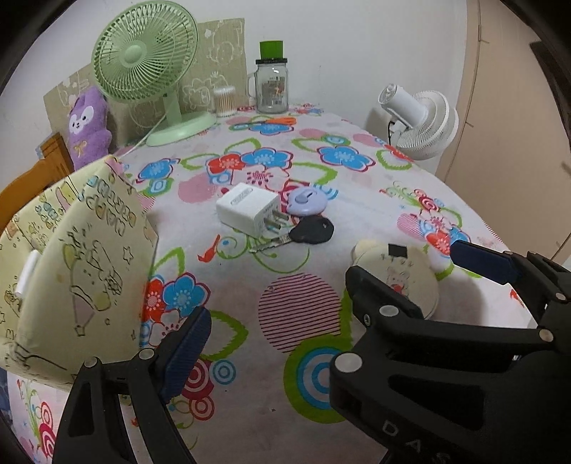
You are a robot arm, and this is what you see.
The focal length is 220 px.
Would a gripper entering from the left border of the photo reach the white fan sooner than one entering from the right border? no
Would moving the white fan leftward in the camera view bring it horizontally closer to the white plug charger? yes
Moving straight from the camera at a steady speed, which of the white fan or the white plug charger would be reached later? the white fan
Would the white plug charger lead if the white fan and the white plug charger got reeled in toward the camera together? yes
